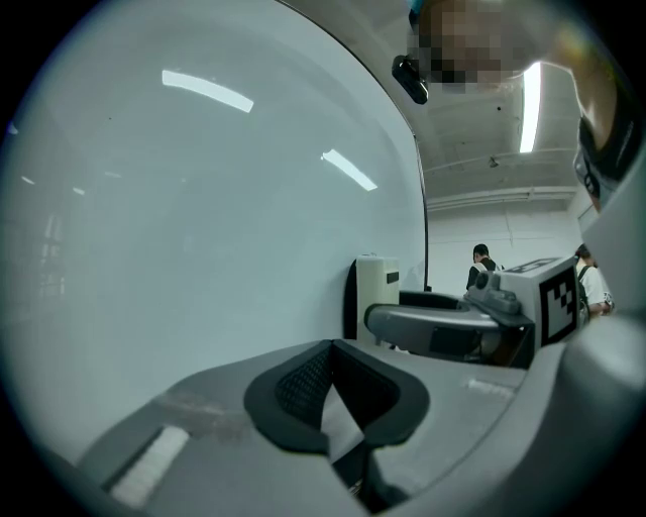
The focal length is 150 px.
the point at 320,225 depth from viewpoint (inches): 5.7
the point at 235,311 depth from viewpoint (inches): 3.8
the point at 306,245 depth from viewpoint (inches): 5.3
